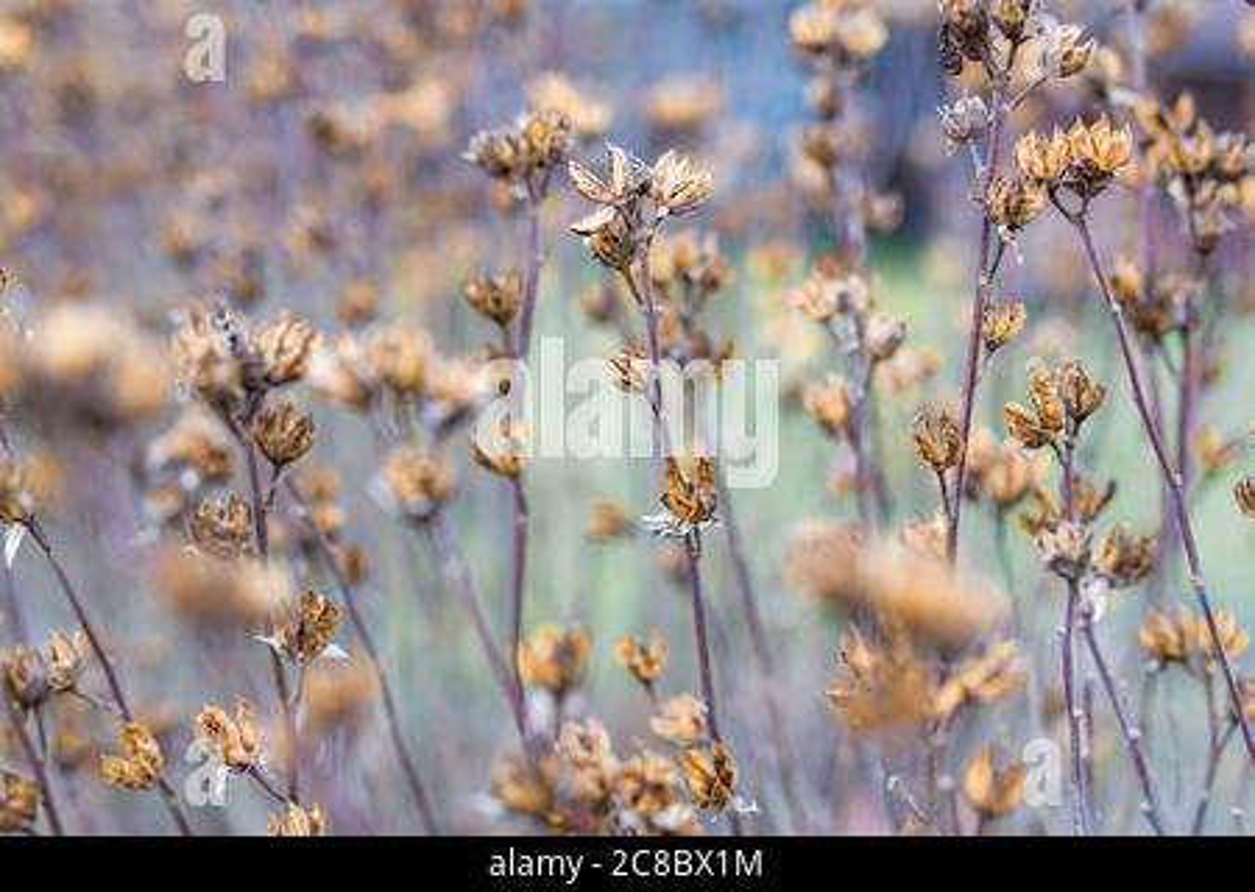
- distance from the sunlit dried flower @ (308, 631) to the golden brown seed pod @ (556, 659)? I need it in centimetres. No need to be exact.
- Just about 6 centimetres.
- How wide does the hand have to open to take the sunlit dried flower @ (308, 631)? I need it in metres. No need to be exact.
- Looks like 0.01 metres.
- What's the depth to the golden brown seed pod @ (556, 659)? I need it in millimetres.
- Roughly 430 millimetres from the viewpoint.
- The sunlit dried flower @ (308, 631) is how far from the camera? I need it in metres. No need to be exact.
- About 0.39 metres from the camera.
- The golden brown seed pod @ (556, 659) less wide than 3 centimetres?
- yes
